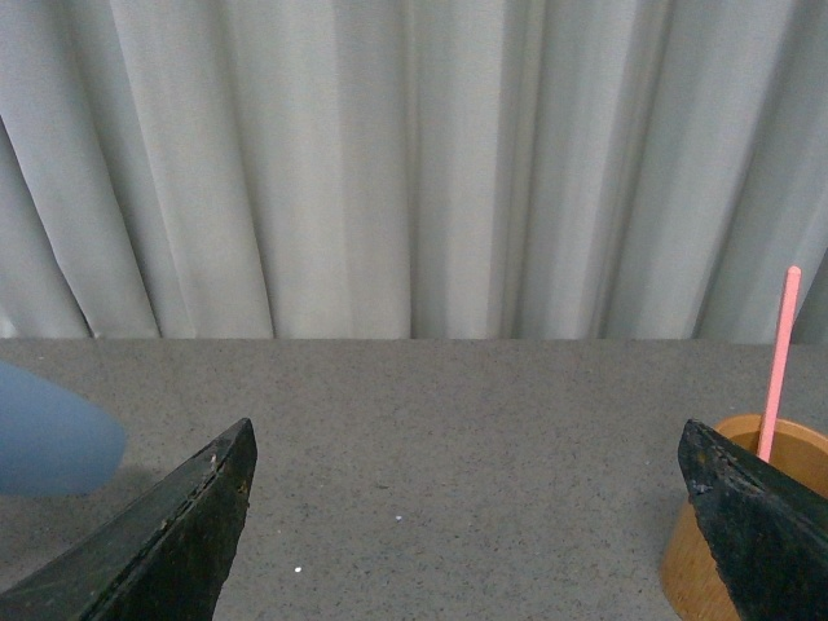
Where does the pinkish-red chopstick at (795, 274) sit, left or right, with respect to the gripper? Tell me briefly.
Looks like right.
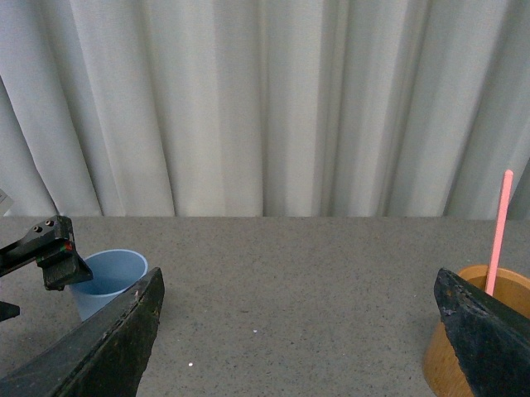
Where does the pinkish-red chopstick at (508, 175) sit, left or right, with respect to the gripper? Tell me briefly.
Looks like right.
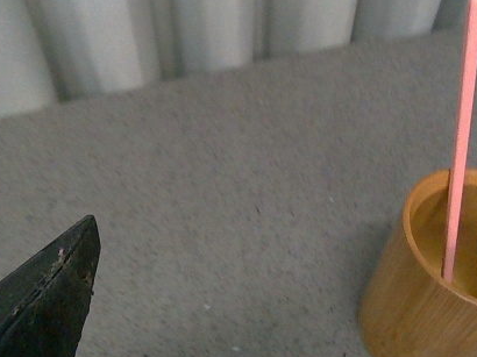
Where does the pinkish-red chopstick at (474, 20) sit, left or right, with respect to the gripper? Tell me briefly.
Looks like right.
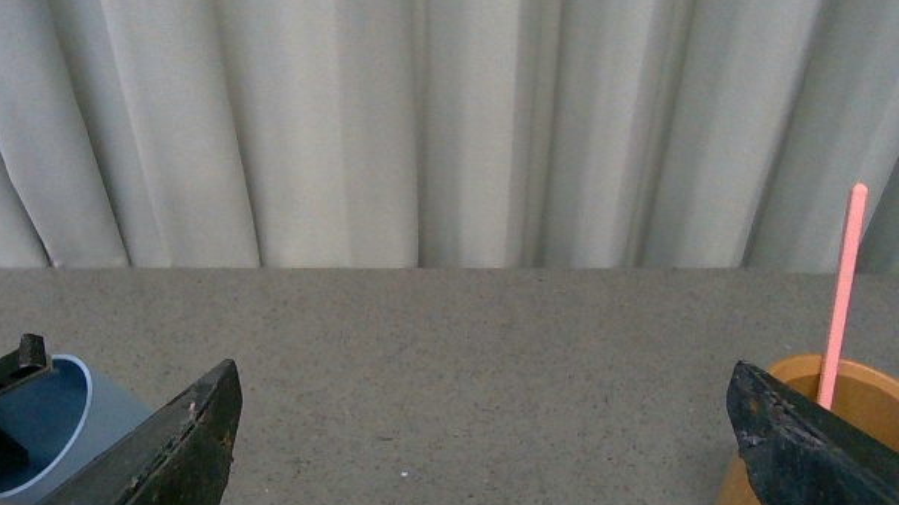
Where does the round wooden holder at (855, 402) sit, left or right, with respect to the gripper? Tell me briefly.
Looks like right.
